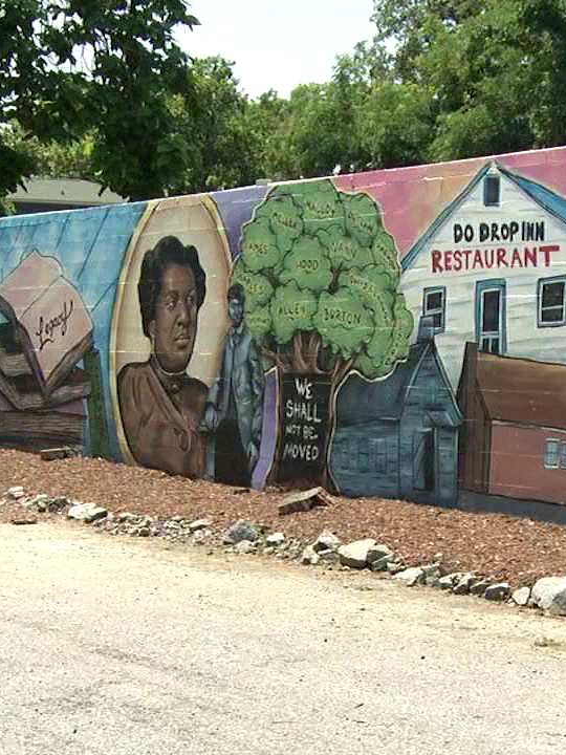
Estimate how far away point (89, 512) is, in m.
10.141
